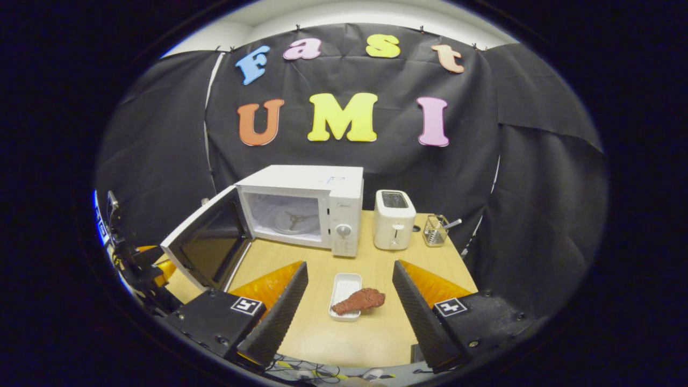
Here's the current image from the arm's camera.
Which one is closer to the lens, the white toaster seen at (393,219) or the tabletop seen at (371,322), in this image? Answer in a sentence. -> That's the tabletop.
the small white tray seen at (345,293) or the microwave oven seen at (309,207) nearer to camera
Answer in a sentence. -> The small white tray is closer.
What's the depth of the spot at pixel (259,255) in this frame? Answer in a sentence. -> That's 19.6 in.
checking depth order, the spot at pixel (267,256) or the spot at pixel (225,110) nearer the camera? Answer in a sentence. -> The spot at pixel (267,256) is closer to the camera.
What is the distance between the microwave oven seen at (309,207) and the small white tray seen at (345,293), measured point to point? Answer in a sentence. -> My estimate is 16.2 in.
